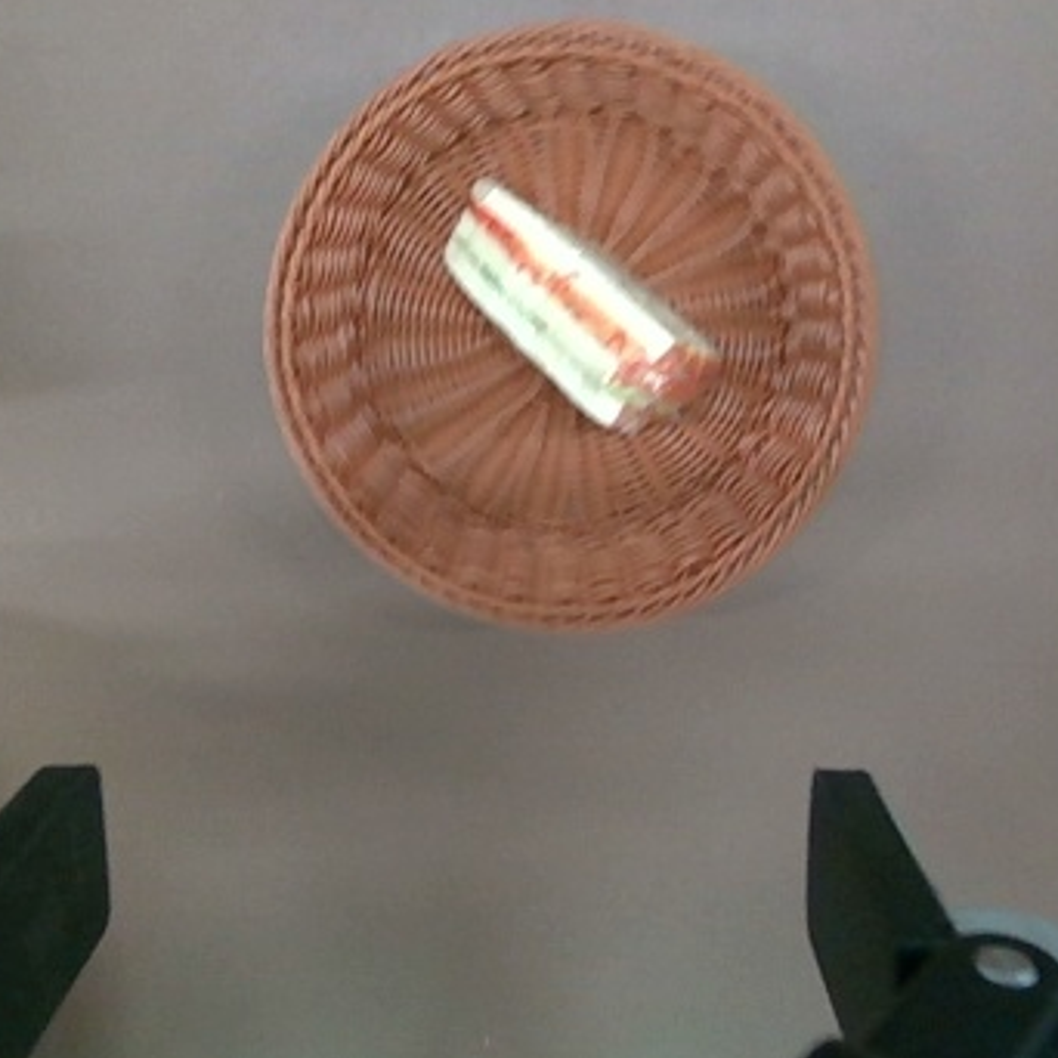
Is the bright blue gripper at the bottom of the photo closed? The gripper is black or very dark, not bright blue, and its fingers are wide open.
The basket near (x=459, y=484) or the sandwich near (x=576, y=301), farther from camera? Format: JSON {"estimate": "basket"}
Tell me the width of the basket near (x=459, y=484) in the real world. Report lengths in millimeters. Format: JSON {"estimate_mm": 292}
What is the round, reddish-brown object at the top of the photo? A wicker basket
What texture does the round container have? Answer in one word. Woven
